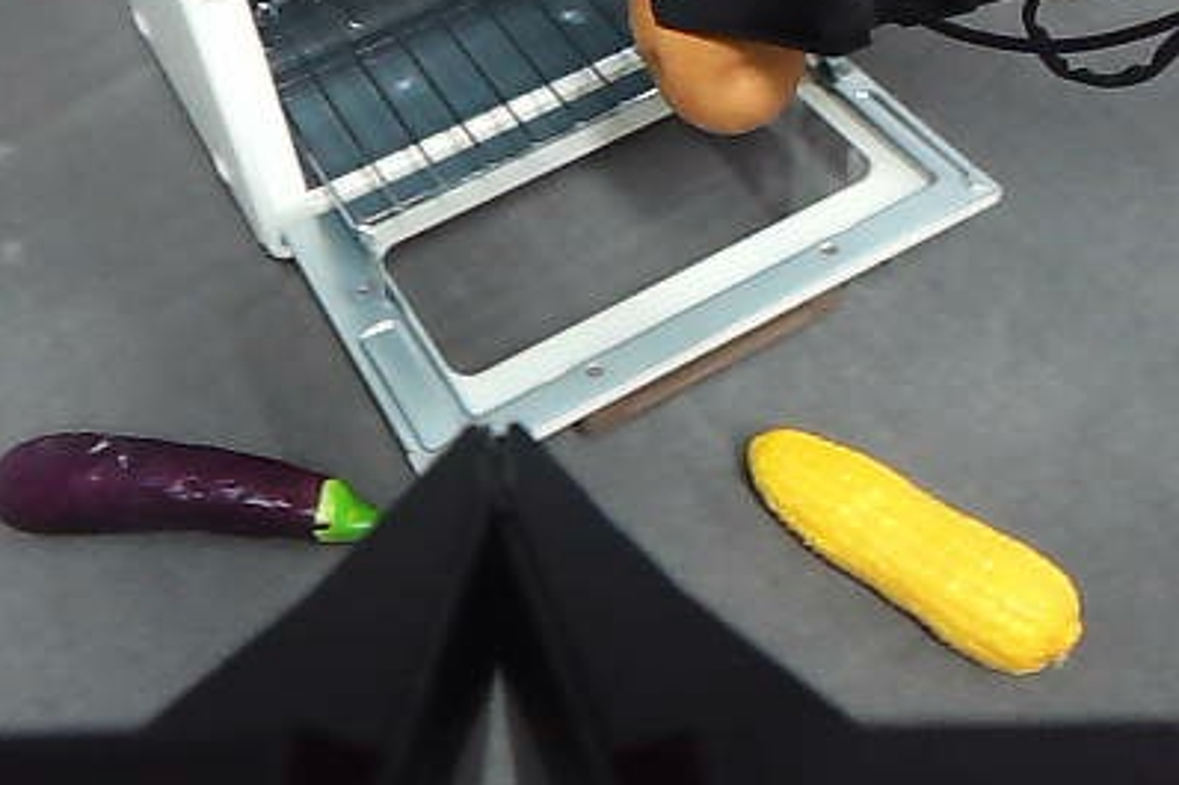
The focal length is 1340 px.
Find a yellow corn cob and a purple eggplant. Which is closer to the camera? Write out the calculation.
Yellow corn cob: pixel (949, 567), depth: about 50.1 cm
Purple eggplant: pixel (60, 478), depth: about 56.4 cm
Depths: 50.1 < 56.4
Closer to the camera: yellow corn cob
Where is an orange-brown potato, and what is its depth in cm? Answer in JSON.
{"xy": [724, 84], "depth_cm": 57.1}
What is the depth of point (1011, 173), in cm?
66.6
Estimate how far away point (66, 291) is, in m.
0.674
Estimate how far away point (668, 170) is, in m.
0.687
